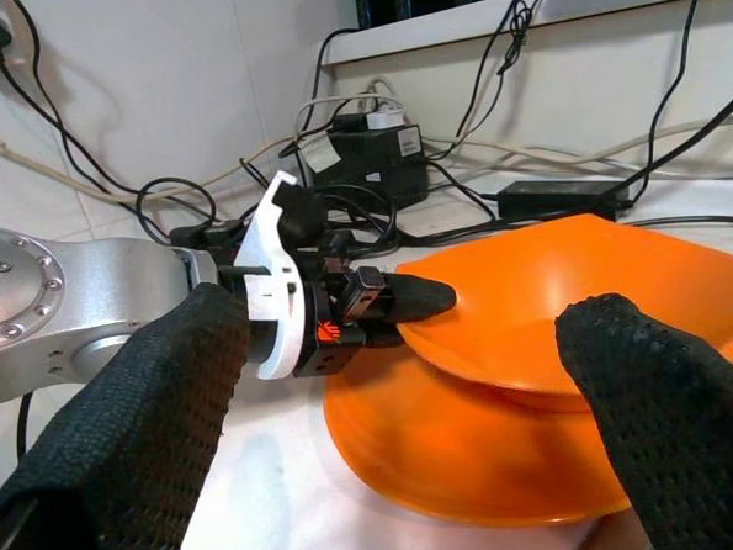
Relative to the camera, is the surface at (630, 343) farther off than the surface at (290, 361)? Nope
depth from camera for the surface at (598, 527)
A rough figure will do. 19 centimeters
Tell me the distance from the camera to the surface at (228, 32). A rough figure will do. 68 centimeters
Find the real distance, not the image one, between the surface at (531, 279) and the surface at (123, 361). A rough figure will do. 30 centimeters
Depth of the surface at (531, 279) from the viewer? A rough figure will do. 33 centimeters
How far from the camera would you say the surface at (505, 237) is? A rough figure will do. 34 centimeters
